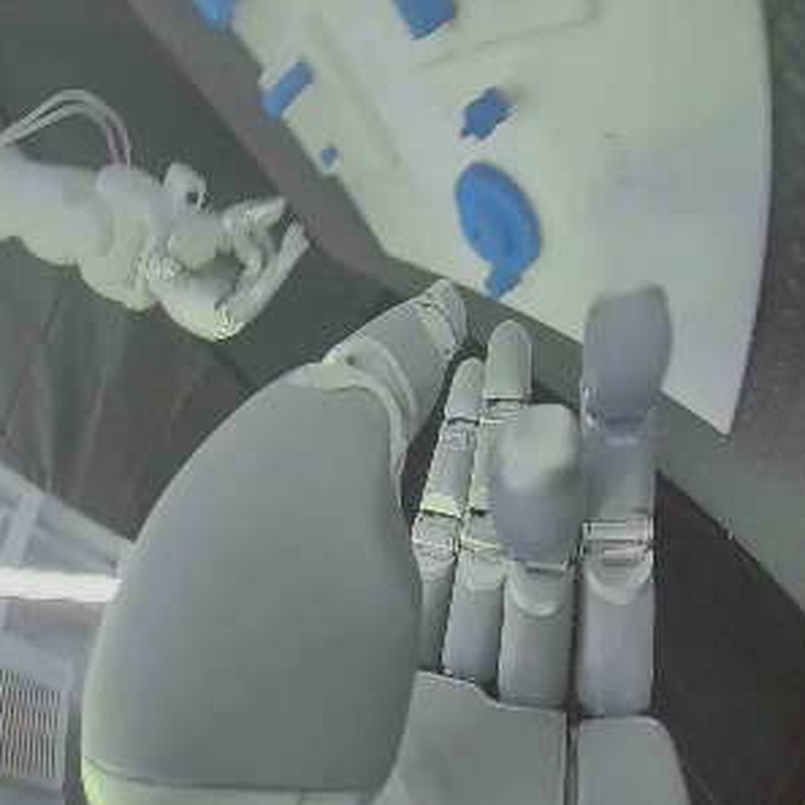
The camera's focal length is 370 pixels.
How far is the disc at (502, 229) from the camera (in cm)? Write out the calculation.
True size: about 5.7 cm
Edge pixels: (474, 167), (521, 271)
Size in the image = sqrt((521 - 474)^2 + (271 - 167)^2) = 114 px
Depth = focal length * true size / size in the image = 370 * 5.7 / 114 = 18.5 cm
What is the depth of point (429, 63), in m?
0.145
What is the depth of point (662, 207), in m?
0.105
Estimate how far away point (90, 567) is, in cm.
198.1
